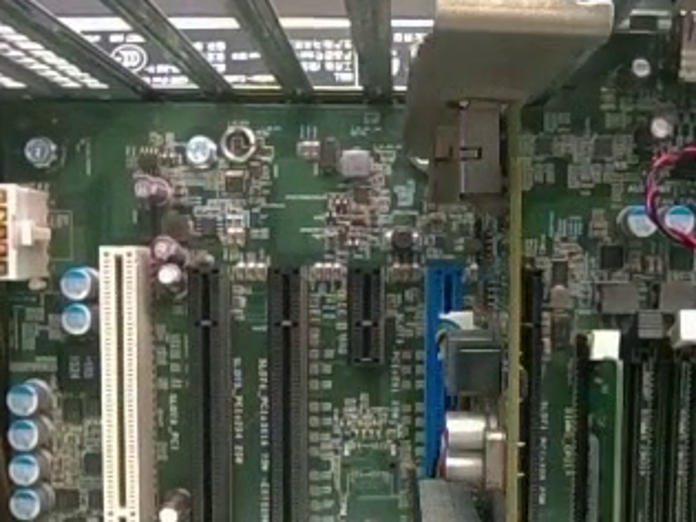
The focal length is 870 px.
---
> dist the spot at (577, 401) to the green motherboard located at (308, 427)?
About 7.2 centimeters.
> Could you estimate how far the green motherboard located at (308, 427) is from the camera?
About 23.0 centimeters.
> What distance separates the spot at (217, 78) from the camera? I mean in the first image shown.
About 21.3 centimeters.
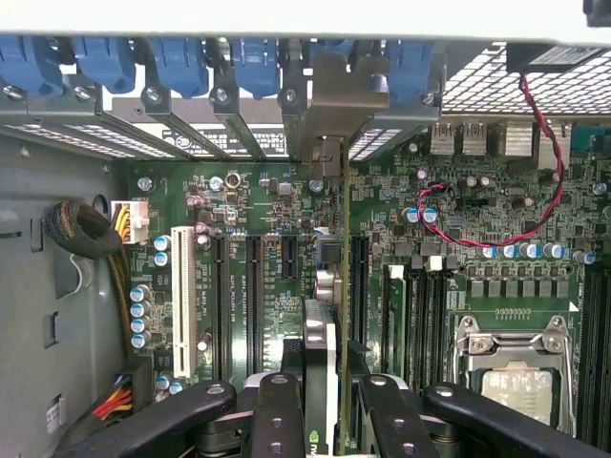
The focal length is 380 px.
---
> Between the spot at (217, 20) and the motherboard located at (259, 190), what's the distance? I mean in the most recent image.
About 15.3 centimeters.
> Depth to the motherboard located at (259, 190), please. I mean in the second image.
About 22.0 centimeters.
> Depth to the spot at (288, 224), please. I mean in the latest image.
About 22.2 centimeters.
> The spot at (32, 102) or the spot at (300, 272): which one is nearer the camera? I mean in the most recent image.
The spot at (32, 102).
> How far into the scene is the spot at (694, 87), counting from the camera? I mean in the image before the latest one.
About 22.3 centimeters.
